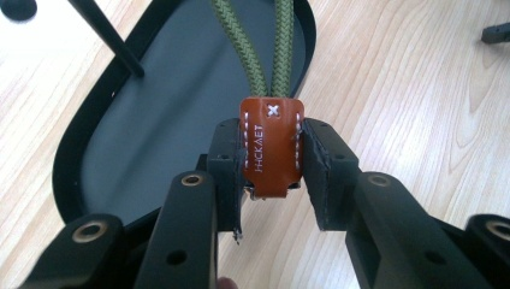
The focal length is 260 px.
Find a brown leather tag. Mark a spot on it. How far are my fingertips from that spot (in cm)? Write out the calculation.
Where the fingertips would meet: pixel (266, 133), depth ~ 10.8 cm
Brown leather tag: pixel (271, 117), depth ~ 9.6 cm
Ahead = object depth - fingertip depth = 9.6 - 10.8 = -1.2 cm
Right of the fingertips ~ 0.1 cm
Down from the fingertips ~ -0.5 cm
Distance = sqrt(ahead**2 + right**2 + down**2) = sqrt((-1.2)**2 + 0.1**2 + (-0.5)**2) = 1.3 cm
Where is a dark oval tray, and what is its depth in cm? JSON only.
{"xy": [137, 137], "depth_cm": 24.7}
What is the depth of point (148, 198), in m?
0.241
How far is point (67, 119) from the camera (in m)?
0.242
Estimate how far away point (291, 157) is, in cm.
10.0
